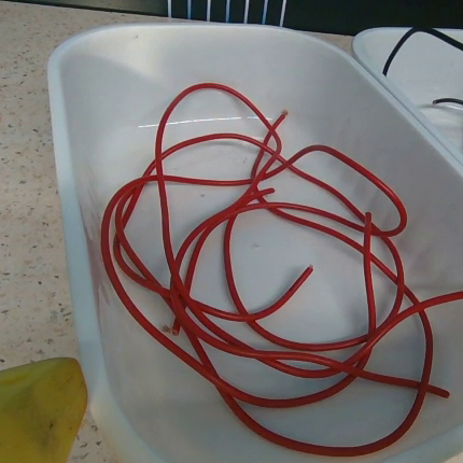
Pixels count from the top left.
side offset from the jaws to the white tray at (114, 75) ... Left 9.4 centimeters.
the white tray at (114, 75) depth along approach from the jaw tips ... 16.3 centimeters.
